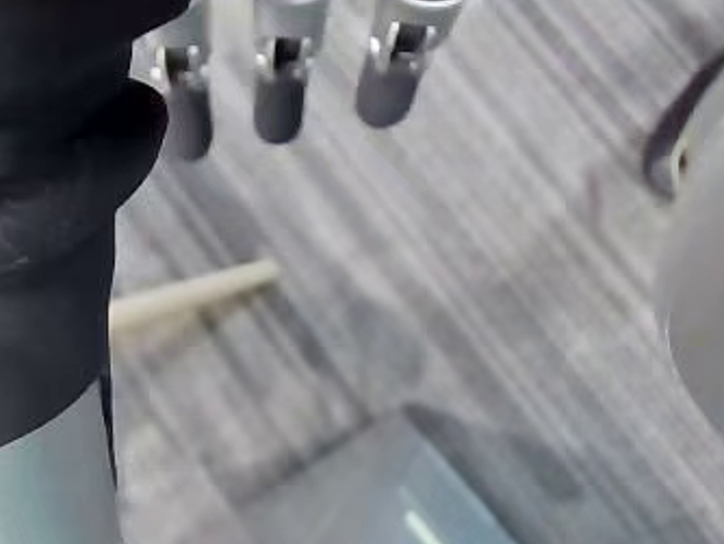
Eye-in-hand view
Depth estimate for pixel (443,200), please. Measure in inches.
25.2 inches
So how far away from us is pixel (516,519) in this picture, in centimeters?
69.2 centimeters
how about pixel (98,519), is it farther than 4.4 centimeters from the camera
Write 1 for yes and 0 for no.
1
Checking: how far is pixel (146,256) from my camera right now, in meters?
0.759 meters
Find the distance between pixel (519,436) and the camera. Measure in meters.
0.674 meters
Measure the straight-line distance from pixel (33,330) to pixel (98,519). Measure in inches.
1.3 inches
